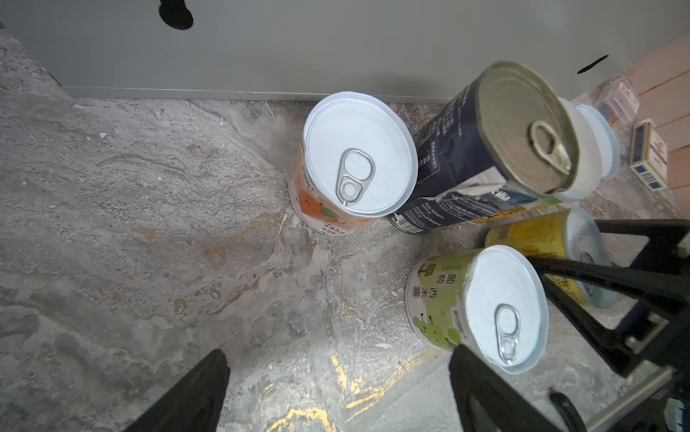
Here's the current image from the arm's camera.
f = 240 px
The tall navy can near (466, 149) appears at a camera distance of 13cm.
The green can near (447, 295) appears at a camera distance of 16cm.
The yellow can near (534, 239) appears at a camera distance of 20cm.
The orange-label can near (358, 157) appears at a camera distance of 14cm.
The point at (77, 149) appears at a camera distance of 15cm.
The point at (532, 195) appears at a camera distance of 12cm.
